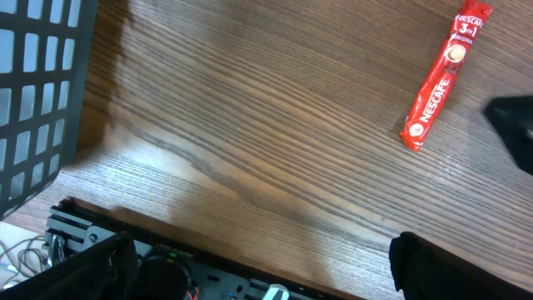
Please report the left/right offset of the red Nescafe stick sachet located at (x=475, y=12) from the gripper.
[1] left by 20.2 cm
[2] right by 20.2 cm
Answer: 2
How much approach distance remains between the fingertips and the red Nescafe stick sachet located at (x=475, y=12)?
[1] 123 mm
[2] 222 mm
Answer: 2
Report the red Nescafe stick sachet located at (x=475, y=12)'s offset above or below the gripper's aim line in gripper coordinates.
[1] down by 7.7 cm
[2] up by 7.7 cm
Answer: 2
